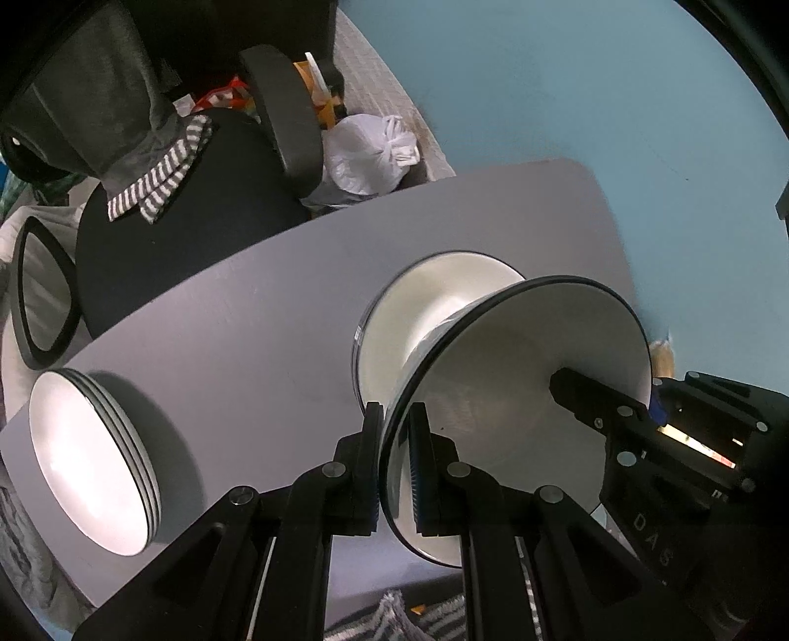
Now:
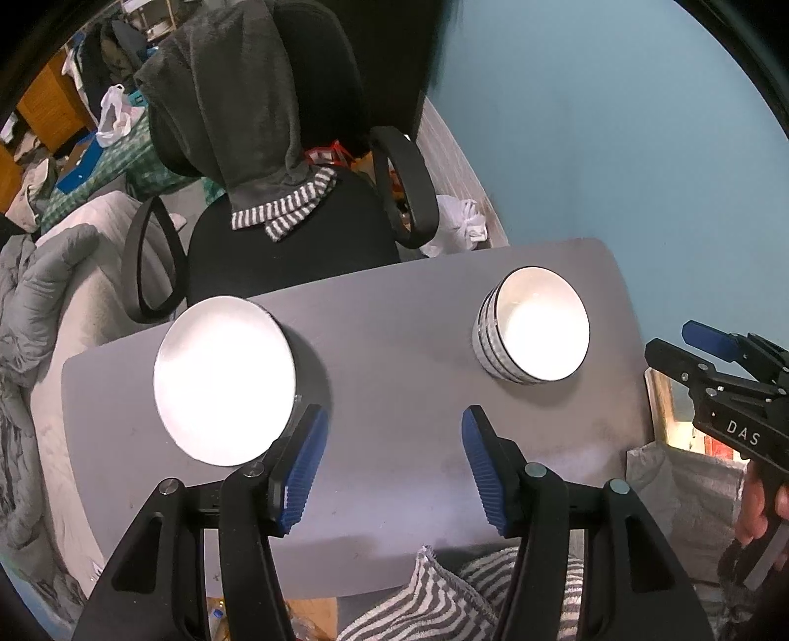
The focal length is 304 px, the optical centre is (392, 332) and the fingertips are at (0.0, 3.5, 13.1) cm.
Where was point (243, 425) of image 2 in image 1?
[129, 505]
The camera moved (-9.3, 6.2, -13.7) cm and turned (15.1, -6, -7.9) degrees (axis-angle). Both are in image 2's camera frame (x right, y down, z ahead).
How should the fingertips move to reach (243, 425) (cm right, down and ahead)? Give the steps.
Same point in image 1: (129, 505)
Lens distortion: too large to triangulate
Depth by eye ≈ 28.0 cm
Right of the camera ≈ -15.6 cm
Down from the camera ≈ 9.8 cm
Offset = (right, down, depth) − fingertips = (-15.6, 9.8, 28.0) − (0.0, 3.5, 13.1) = (-15.6, 6.3, 14.9) cm
Between the fingers? no
